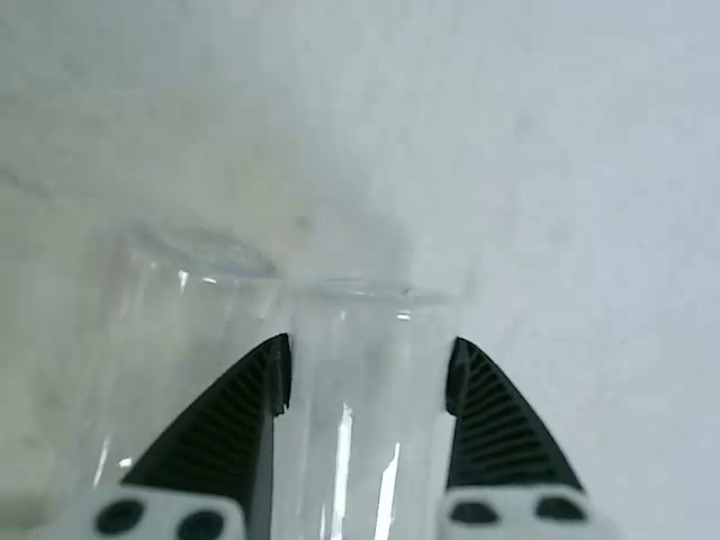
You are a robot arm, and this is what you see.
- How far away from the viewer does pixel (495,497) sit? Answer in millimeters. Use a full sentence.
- The z-distance from the camera to pixel (495,497) is 75 millimeters.
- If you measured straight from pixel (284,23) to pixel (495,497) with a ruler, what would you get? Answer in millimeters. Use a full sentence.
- Taking depth into account, pixel (284,23) and pixel (495,497) are 123 millimeters apart.
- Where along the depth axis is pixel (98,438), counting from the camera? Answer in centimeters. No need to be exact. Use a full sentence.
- From where the picture was taken, pixel (98,438) is about 16 centimeters away.
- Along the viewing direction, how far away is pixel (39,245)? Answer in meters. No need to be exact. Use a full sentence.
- Relative to the camera, pixel (39,245) sits at a depth of 0.14 meters.
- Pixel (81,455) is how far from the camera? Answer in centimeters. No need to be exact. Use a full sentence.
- The distance between the lens and pixel (81,455) is 16 centimeters.
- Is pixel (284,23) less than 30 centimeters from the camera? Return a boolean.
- true
